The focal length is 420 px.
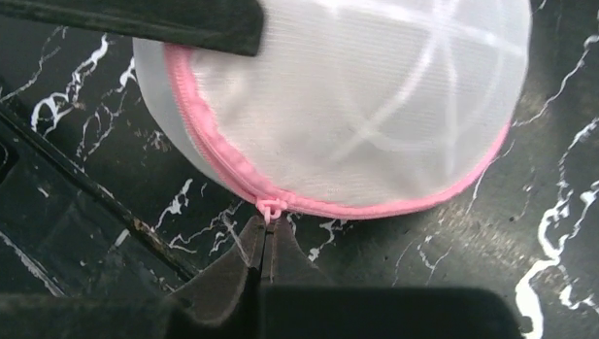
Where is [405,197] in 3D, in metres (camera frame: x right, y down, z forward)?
(0.040, 0.011, 0.161)

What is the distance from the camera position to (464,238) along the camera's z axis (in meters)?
0.251

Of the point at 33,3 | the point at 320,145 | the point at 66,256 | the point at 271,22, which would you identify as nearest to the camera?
the point at 33,3

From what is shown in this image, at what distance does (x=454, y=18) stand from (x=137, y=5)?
10.0 centimetres

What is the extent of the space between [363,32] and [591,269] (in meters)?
0.205

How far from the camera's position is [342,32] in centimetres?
12.5

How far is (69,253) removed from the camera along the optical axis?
0.295 metres

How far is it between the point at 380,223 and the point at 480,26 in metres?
0.143

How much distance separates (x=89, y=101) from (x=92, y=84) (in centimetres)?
1.4

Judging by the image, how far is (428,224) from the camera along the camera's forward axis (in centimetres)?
25.6

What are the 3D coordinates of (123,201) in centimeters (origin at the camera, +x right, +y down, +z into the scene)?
(-12.5, 2.3, 29.4)

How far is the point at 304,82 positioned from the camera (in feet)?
0.415

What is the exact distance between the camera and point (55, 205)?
0.305 meters

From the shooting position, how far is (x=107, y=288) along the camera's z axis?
0.285 m

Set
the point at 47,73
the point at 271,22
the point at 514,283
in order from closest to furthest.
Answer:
the point at 271,22
the point at 514,283
the point at 47,73

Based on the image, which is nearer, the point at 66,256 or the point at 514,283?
the point at 514,283

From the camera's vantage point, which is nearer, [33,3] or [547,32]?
[33,3]

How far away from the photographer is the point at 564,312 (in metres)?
0.234

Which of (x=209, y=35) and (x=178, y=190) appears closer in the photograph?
(x=209, y=35)

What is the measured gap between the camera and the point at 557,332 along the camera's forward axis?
23.3 cm

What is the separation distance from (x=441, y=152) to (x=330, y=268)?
0.129 m

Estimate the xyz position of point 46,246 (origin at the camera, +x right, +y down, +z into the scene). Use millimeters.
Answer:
(-185, 56, 299)

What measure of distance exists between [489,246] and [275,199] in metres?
0.164
